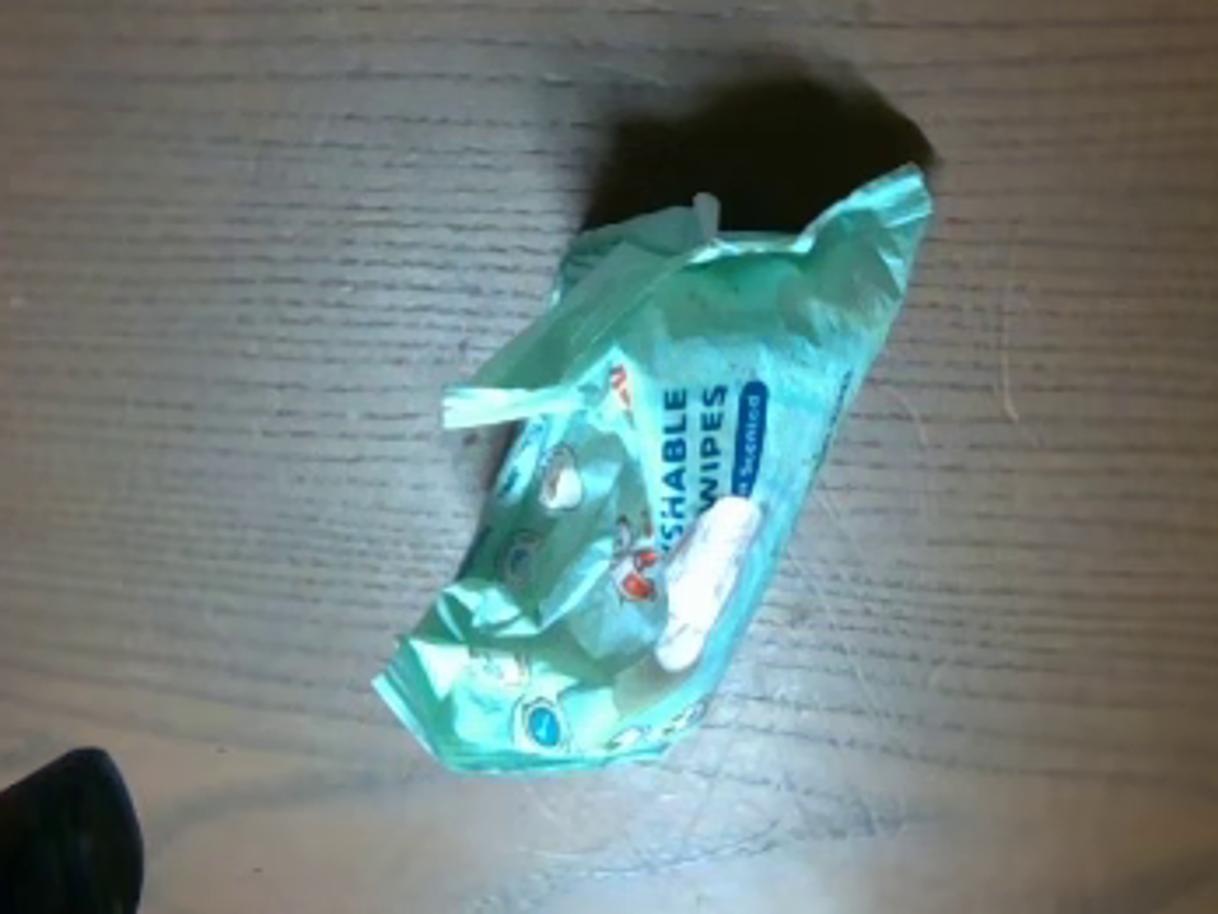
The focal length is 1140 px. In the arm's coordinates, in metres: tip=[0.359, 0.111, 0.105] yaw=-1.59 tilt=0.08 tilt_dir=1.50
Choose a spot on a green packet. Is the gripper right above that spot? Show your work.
Green packet: at (687, 369)
Going straight down, the gripper lands at: (715, 446)
Offset right in the image ≈ -0.004 m
Offset up in the image ≈ 0.011 m
Image right, in the arm's axes = (cos(yaw), sin(yaw)) = (cos(-1.59), sin(-1.59)) = (-0.019, -1.000)
Image up, in the arm's axes = (-sin(yaw), cos(yaw)) = (1.000, -0.019)
Move = offset right × image right + offset up × image up = -0.004 × (-0.019, -1.000) + 0.011 × (1.000, -0.019) = (0.011, 0.004) m
New position = tip + move = (0.359, 0.111) + (0.011, 0.004) = (0.370, 0.115) m
Length of the move = √(0.011² + 0.004²) = 0.012 m
Lined up (within 0.02 m)? 0.012 < 0.02, so yes
